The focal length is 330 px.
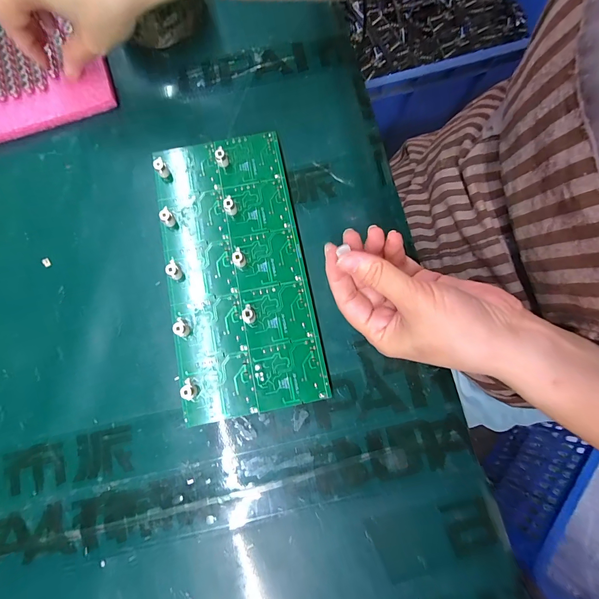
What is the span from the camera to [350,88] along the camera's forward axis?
308 mm

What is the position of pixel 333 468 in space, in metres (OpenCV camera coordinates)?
(0.025, 0.122, 0.237)

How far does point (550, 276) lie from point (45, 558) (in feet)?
1.295

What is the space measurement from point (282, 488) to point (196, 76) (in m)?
0.370

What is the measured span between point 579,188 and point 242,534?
30.2 cm

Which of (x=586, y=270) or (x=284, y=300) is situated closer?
(x=586, y=270)

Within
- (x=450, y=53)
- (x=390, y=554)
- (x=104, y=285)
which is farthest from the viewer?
(x=450, y=53)

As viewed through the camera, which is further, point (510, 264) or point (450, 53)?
point (450, 53)

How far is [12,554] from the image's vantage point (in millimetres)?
227

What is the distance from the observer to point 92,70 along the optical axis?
0.299 meters

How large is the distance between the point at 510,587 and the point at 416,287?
0.727ft

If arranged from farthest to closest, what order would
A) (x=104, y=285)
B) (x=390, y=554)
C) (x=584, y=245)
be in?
1. (x=104, y=285)
2. (x=390, y=554)
3. (x=584, y=245)

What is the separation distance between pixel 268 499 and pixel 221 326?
0.130 meters

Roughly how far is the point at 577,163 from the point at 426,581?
0.277m

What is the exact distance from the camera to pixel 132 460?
24.0 centimetres

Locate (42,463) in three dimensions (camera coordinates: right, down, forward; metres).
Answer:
(-0.188, 0.120, 0.241)

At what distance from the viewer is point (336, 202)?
28.3 centimetres

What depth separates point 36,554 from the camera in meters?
0.228

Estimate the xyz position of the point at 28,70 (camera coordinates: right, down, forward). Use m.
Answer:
(-0.244, -0.206, 0.295)

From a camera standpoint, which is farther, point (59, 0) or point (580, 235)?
point (59, 0)

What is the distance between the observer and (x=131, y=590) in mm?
224

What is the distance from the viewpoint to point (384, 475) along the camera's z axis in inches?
9.28

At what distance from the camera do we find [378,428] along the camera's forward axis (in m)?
0.243
